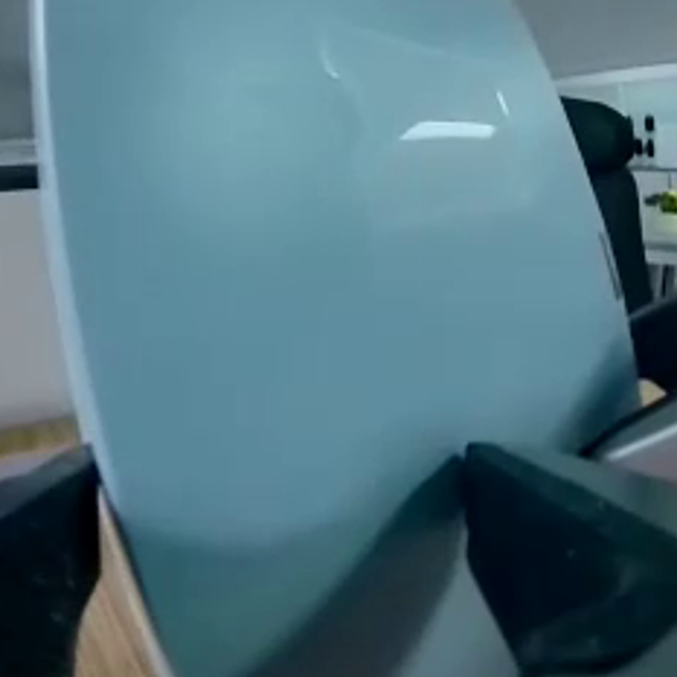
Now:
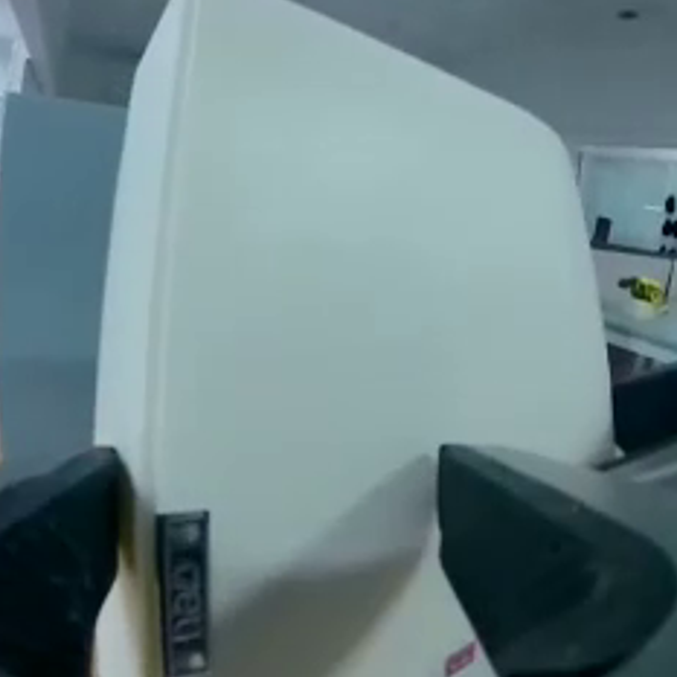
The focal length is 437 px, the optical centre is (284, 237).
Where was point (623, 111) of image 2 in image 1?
[569, 40]
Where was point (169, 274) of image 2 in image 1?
moved
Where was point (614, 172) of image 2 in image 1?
hidden
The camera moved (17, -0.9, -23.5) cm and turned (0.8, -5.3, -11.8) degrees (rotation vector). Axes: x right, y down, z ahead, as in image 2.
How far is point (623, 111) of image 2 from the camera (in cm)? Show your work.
In image 1: (569, 40)
Lens distortion: too large to triangulate
Depth by eye ≈ 428.2 cm
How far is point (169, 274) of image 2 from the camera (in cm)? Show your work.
In image 1: it moved, so can't triangulate
Depth by eye ≈ 8.2 cm
